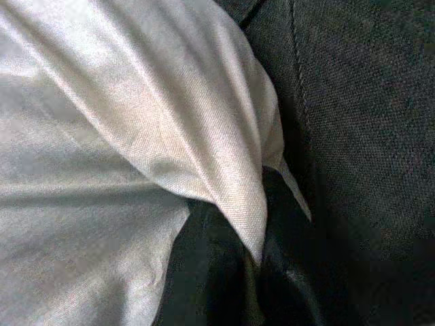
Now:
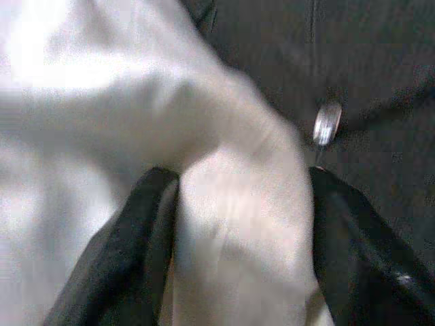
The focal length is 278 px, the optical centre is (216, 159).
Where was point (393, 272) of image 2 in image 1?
on the gripper
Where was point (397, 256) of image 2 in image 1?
on the gripper
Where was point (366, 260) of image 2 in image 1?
on the gripper
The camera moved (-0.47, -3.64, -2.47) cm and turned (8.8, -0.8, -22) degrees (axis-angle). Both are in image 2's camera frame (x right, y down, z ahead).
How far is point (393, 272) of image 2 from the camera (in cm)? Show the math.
Match in image 1: it moves with the camera, so can't triangulate
Depth by eye ≈ 5.6 cm
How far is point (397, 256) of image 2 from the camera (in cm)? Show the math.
Match in image 1: it moves with the camera, so can't triangulate
Depth by eye ≈ 5.7 cm
